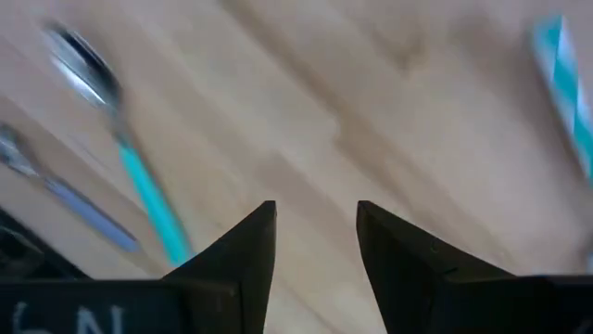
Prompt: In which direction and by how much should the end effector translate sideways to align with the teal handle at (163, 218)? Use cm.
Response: 11.7 centimeters to the left

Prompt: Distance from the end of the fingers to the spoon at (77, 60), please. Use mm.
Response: 212 millimeters

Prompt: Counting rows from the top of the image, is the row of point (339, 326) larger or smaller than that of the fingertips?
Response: larger

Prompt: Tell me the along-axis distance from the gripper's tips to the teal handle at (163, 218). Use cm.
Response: 11.7 centimeters

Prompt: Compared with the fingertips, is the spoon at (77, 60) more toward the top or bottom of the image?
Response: top

